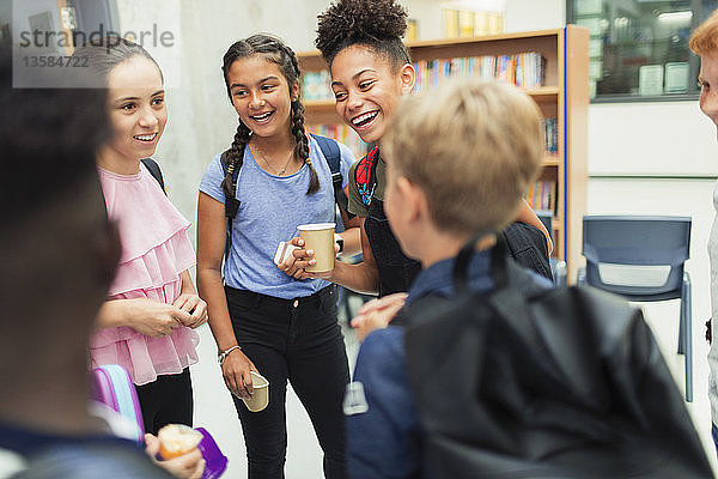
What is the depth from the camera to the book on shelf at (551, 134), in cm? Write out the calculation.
Opposite edges: (551, 118), (552, 154)
Physical size across the line of sight ≈ 25.2 cm
Apparent size = √((552 − 551)² + (154 − 118)²) = 36 px
Focal length ≈ 630 px
Distance = focal length × physical size ÷ apparent size = 630 × 25.2 ÷ 36 = 441.0 cm
